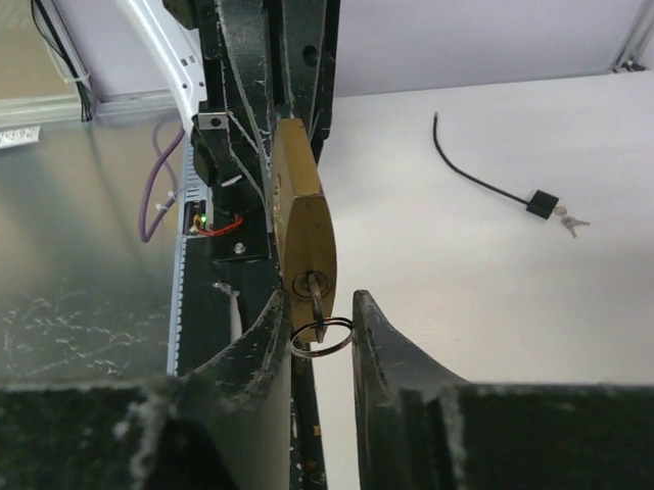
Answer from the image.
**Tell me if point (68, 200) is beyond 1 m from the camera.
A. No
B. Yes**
A

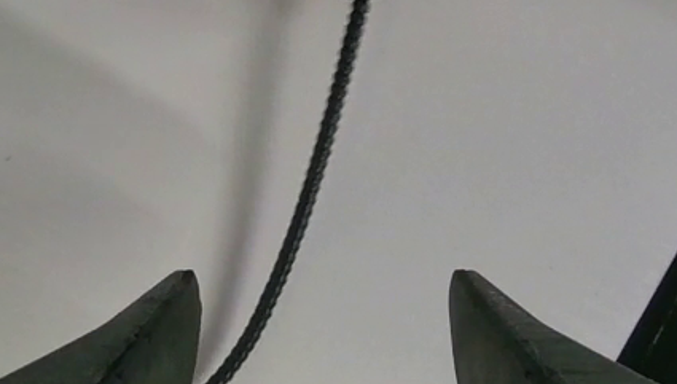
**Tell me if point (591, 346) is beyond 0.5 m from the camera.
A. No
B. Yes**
A

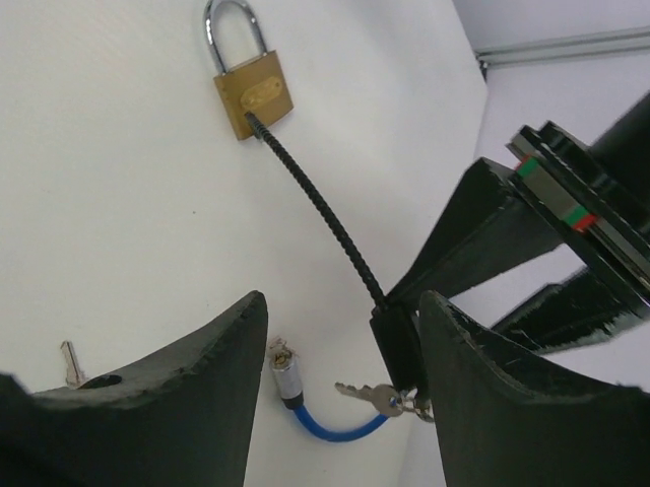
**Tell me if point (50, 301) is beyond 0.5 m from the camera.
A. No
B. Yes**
A

